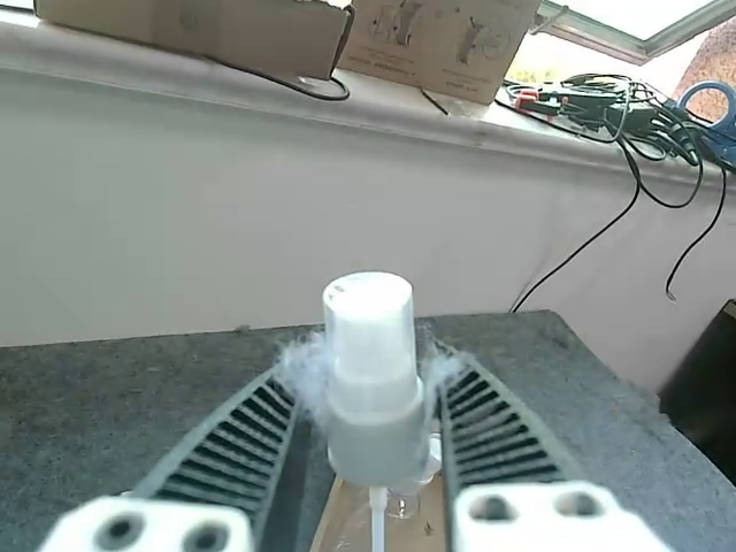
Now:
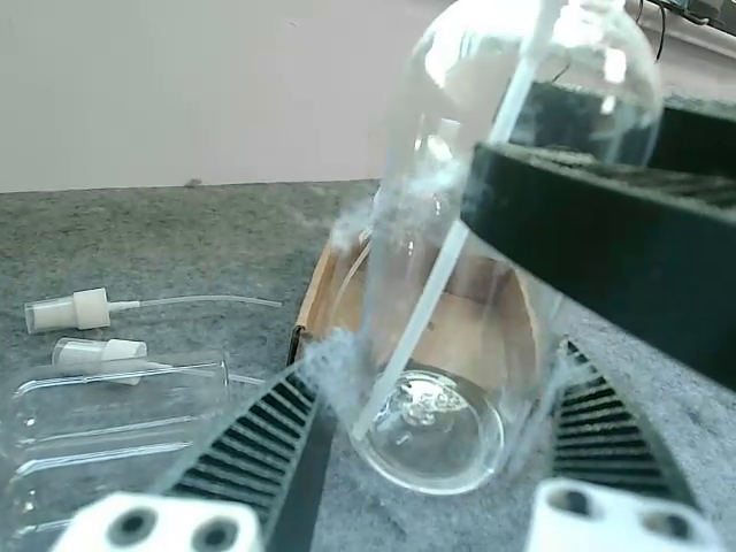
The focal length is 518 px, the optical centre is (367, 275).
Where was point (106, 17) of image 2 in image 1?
[177, 209]
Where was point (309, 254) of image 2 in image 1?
hidden
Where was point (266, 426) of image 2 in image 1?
on the gripper
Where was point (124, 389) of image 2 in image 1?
out of view
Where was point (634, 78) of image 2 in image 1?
moved
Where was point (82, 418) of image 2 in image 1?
out of view
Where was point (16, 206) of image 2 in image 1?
[83, 362]
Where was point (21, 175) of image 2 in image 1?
[91, 327]
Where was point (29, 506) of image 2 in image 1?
out of view
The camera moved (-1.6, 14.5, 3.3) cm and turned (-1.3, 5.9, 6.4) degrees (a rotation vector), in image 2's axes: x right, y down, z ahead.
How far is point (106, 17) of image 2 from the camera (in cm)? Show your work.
In image 1: (177, 209)
Lens distortion: small
With the camera's turn undone = (177, 209) rotated by (1.3, -5.9, -6.4) degrees = (106, 219)
Shift in y = 219 - 17 = 202 px
Pixels from centre = 219 - 275 = -56 px
Depth = (focal length * move down - pixels from centre * move ahead) / shift = (518 * 14.5 - (-56) * 3.3) / 202 = (7511 - (-184.8)) / 202 = 7695.8 / 202 = 38.1 cm
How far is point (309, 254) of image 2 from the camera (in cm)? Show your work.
In image 1: hidden, so can't triangulate
Estimated depth: about 44.0 cm
